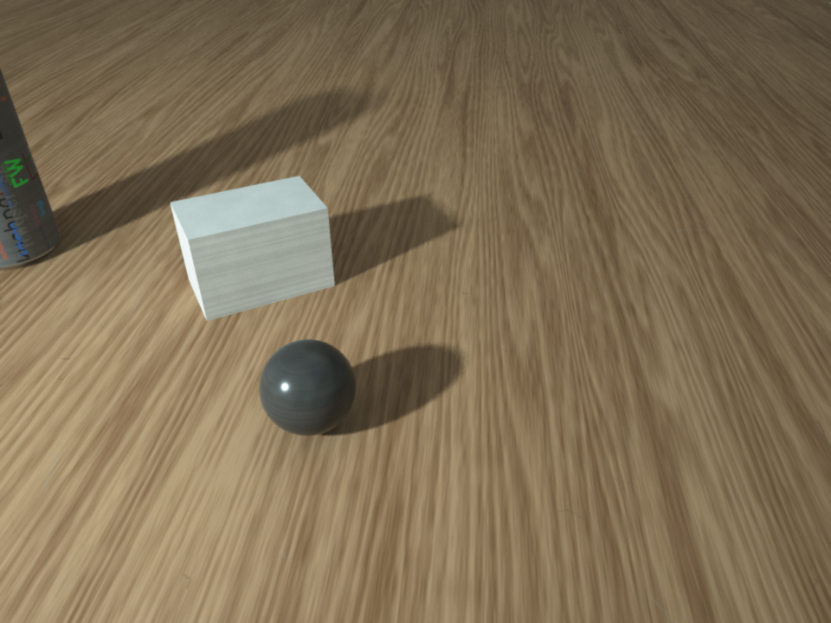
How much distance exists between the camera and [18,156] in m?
0.36

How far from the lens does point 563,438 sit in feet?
0.92

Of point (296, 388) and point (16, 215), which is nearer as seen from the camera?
point (296, 388)

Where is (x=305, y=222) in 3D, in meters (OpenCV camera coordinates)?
(-0.057, -0.046, 0.343)

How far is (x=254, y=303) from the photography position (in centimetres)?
35.4

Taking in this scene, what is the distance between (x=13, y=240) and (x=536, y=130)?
397 mm

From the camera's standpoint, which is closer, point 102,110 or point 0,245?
point 0,245

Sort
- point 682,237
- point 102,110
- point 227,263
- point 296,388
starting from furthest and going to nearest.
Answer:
point 102,110 → point 682,237 → point 227,263 → point 296,388

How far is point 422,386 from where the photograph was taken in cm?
30.5

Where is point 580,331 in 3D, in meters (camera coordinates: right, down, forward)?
(0.084, 0.010, 0.338)

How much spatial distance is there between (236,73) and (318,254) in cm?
43.0

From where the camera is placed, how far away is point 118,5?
97.2cm

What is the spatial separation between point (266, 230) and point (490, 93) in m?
0.38

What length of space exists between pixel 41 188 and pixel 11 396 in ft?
0.47

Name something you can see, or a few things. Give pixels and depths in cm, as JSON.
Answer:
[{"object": "block", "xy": [254, 245], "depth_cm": 33.6}]

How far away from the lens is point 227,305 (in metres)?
0.35

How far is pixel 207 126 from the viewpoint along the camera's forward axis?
57.4 cm

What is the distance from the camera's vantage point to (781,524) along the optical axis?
0.800ft
